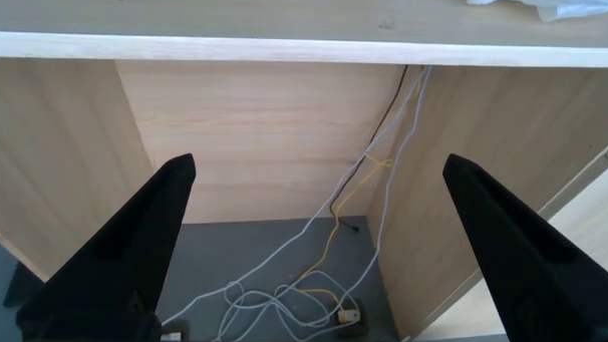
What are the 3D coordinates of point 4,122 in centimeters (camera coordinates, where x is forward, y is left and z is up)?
(42.9, 39.4, 6.4)

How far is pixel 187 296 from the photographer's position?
40.54 inches

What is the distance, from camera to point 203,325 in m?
0.987

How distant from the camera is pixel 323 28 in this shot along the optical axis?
0.282m

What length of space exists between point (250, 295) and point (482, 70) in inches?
34.68

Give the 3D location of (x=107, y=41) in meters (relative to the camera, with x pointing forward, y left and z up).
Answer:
(0.250, 0.149, 0.098)

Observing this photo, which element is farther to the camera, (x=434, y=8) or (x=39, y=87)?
(x=39, y=87)

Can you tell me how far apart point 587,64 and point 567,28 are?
0.039 meters

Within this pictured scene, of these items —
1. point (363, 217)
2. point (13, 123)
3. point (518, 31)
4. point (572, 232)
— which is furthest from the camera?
point (363, 217)

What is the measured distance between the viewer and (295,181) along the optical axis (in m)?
1.094

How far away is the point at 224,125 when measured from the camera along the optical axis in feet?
2.952

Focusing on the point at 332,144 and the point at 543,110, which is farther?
the point at 332,144

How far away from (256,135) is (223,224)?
41.5 cm

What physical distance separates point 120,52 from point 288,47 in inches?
5.14

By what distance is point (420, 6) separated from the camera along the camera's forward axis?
0.321 m

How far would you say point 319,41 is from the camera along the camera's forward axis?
0.892ft

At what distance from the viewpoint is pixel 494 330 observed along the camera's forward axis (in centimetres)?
91.1

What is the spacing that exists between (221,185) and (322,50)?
85.1cm

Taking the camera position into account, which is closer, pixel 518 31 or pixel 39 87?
pixel 518 31

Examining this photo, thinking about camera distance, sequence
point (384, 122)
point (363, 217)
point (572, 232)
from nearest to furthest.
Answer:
point (572, 232) → point (384, 122) → point (363, 217)

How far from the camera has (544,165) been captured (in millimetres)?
518

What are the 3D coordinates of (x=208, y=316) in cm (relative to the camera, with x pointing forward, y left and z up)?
(100.4, 29.7, -44.7)

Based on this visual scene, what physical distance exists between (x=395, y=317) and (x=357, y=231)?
31.2cm
